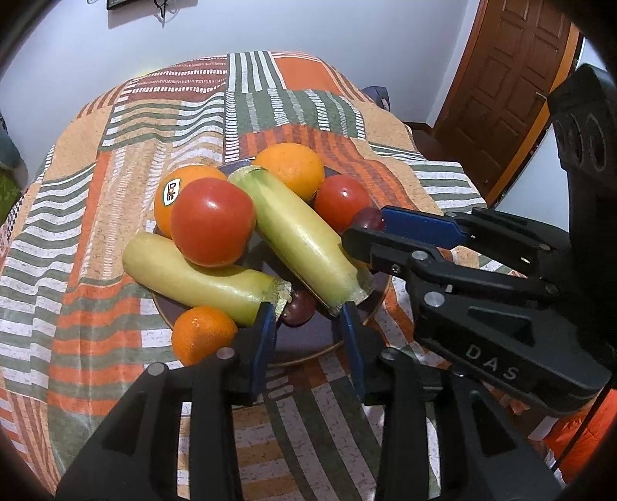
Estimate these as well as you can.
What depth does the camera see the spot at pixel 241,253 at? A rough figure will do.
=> 0.13 meters
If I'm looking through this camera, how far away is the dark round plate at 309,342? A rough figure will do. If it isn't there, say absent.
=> 0.13 meters
